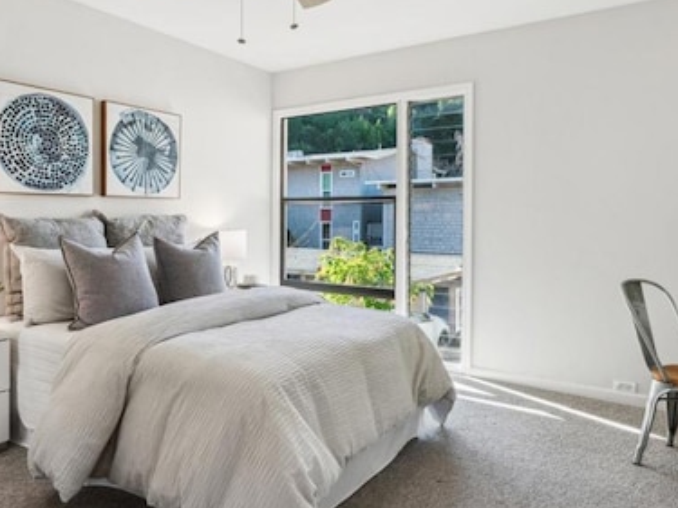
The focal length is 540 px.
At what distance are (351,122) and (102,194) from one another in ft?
7.18

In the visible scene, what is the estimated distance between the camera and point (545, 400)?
3.67 meters

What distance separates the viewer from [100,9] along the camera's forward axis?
3430 millimetres

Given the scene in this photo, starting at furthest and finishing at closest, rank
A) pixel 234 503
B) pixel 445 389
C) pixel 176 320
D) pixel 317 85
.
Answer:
pixel 317 85
pixel 445 389
pixel 176 320
pixel 234 503

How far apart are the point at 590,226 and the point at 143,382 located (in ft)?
9.81

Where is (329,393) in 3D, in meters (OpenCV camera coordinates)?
(-0.04, 0.54, 2.15)

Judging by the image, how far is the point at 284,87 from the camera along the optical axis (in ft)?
16.3

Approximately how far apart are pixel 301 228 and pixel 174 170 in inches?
55.4

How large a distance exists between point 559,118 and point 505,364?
178cm

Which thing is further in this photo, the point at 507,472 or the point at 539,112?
the point at 539,112

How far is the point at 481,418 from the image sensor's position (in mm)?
3341

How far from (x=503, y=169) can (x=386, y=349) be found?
199 centimetres

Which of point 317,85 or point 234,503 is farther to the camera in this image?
point 317,85

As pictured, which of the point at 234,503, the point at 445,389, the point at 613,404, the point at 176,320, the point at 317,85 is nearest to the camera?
the point at 234,503

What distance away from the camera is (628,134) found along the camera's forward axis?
353 cm

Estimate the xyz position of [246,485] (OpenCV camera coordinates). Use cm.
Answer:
(-29, 72, 173)

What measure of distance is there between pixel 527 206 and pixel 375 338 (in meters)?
1.91

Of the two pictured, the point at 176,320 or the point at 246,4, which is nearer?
the point at 176,320

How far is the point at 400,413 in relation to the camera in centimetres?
256

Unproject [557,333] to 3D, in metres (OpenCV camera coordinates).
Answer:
(1.49, 0.53, 3.84)

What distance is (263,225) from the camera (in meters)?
5.02

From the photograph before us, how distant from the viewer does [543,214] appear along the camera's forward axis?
3.83 m

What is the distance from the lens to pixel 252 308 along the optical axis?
2.71m
